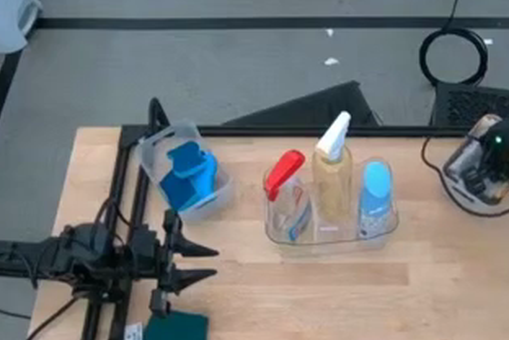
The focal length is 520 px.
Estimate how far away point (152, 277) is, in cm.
86.3
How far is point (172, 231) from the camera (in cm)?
89.6
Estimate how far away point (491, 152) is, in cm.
101.8
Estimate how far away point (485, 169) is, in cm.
105.2
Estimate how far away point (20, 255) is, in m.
0.863
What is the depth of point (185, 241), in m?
0.881
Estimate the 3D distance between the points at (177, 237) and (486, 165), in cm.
61.8
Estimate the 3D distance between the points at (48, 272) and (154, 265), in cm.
17.7
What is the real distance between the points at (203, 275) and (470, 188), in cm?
55.2
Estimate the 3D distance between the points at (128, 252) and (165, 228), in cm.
7.2
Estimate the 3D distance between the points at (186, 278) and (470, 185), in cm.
57.9
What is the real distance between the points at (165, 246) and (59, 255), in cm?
17.0
